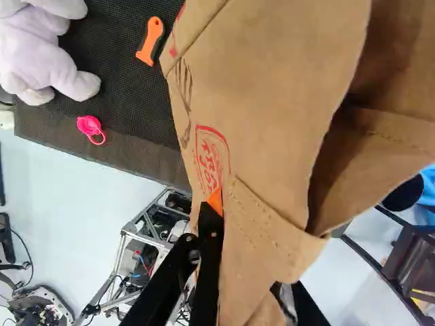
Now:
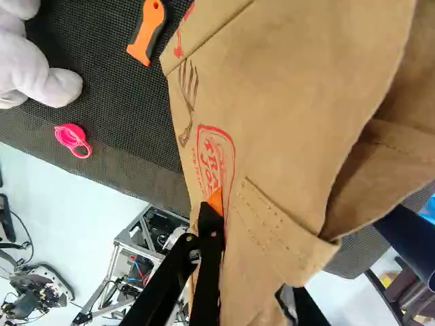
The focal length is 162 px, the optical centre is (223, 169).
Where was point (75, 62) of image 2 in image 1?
[96, 67]
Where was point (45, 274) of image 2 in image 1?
[45, 295]
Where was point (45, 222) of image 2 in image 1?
[45, 238]
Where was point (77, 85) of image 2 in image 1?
[97, 84]
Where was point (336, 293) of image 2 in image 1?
[341, 286]
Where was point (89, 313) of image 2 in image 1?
[97, 305]
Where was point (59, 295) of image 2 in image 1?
[59, 317]
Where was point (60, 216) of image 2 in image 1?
[62, 230]
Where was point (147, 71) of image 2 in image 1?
[151, 72]
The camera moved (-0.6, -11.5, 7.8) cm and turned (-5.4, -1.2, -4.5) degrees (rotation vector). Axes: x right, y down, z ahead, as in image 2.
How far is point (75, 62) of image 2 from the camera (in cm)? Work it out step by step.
Same point in image 1: (96, 67)
Lens distortion: small
With the camera's turn undone = (96, 67) rotated by (5.4, 1.2, 4.5) degrees = (102, 36)
Parallax in x = 102 − 75 = 27 px
Pixels from centre = 102 − 223 = -121 px
Depth = (focal length × move right − pixels from centre × move ahead) / parallax = (162 × (-0.6) − (-121) × 7.8) / 27 = (-97.2 − (-943.8)) / 27 = 846.6 / 27 = 31.4 cm
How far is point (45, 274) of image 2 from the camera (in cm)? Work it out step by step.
Same point in image 1: (45, 295)
Lens distortion: too large to triangulate
Depth ≈ 157.4 cm
